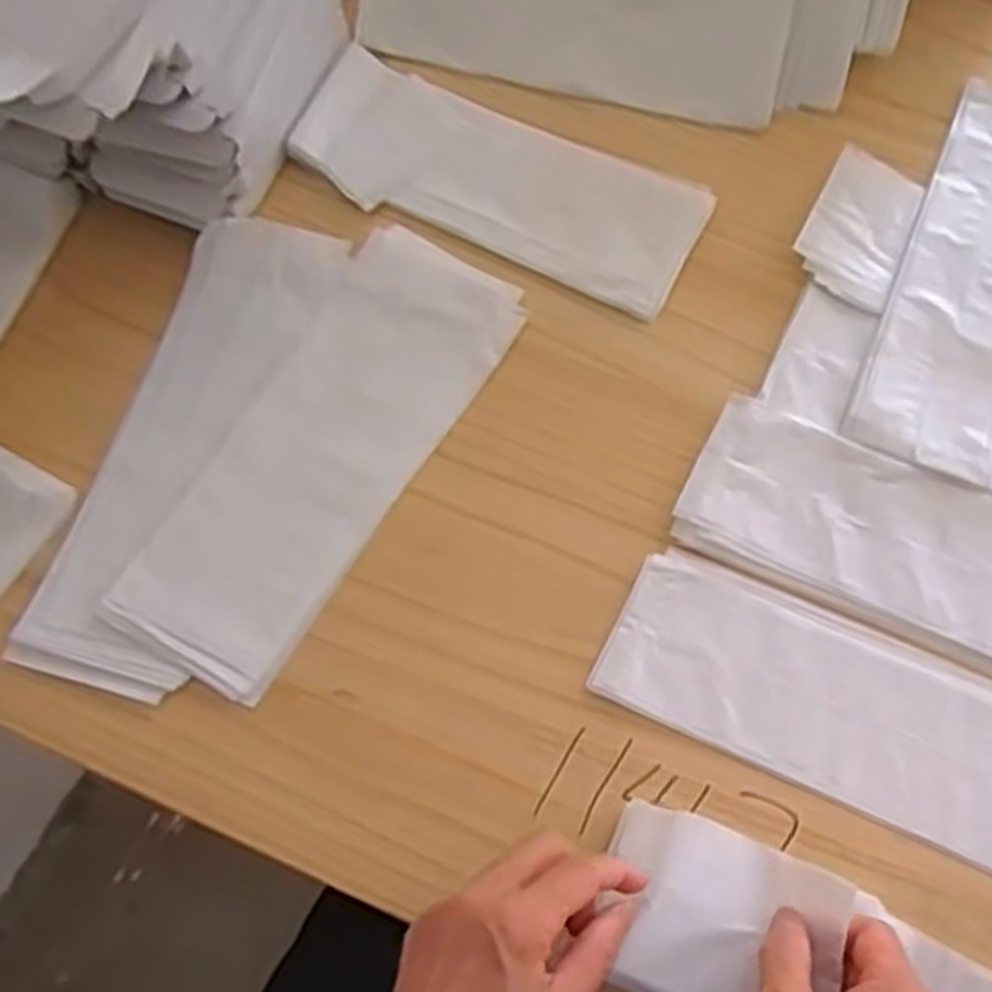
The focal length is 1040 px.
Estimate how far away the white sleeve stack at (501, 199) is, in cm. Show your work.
Edge pixels: (307, 105), (684, 261)
True size ≈ 23.2 cm
Size in pixels = √((684 - 307)² + (261 - 105)²) = 408 px
Depth = focal length · true size / size in pixels = 1040 · 23.2 / 408 = 59.1 cm
